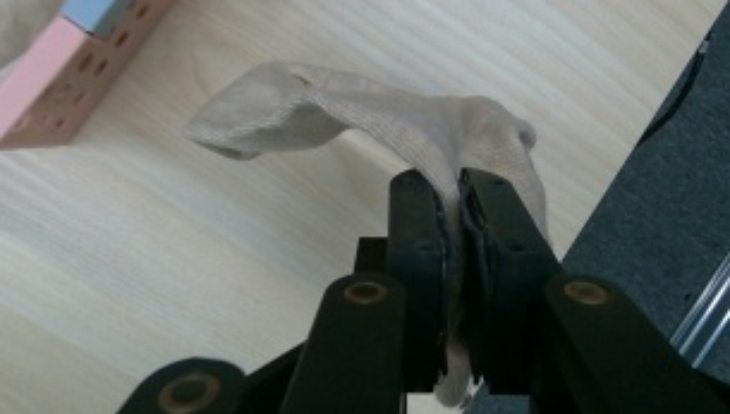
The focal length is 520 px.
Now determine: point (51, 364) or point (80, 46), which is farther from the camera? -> point (51, 364)
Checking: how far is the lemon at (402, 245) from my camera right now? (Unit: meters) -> not in frame
